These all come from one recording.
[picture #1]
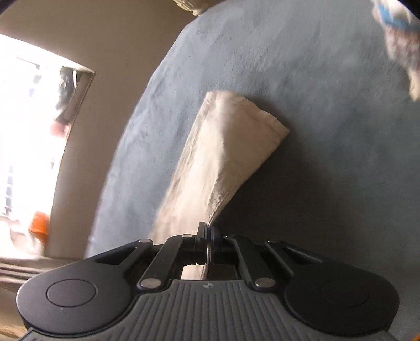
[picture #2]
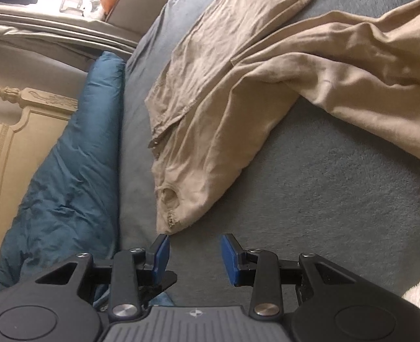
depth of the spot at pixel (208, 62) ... 40.0 centimetres
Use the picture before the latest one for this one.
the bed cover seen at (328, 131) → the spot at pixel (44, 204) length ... 166.6 centimetres
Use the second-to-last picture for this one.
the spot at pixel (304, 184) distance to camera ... 17.8 centimetres
